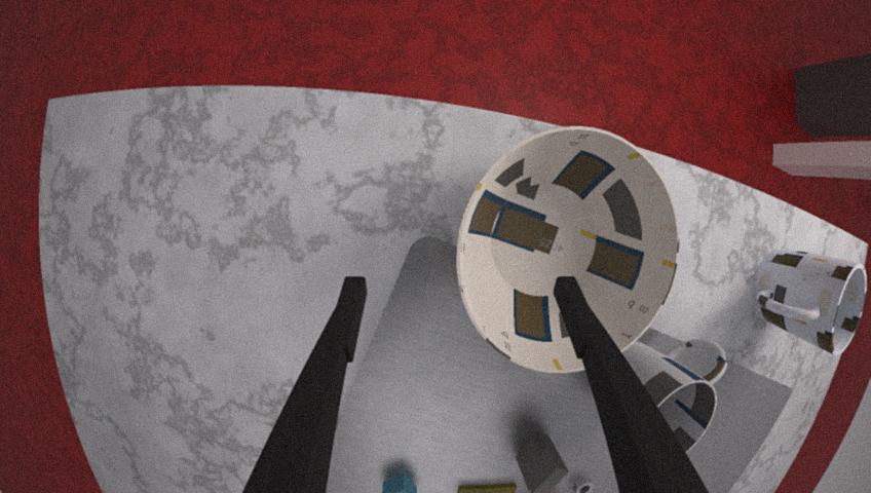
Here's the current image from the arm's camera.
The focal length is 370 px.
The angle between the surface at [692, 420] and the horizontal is 88°.
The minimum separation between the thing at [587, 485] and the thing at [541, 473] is 3.0 inches.
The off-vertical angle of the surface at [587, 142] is 18°.
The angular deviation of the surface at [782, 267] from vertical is 4°.
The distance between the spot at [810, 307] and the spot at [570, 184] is 11.1 inches.
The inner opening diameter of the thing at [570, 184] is 5.8 inches.
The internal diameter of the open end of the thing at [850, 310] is 3.3 inches.
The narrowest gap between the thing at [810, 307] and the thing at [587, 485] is 10.0 inches.
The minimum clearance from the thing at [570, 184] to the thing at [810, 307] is 6.4 inches.
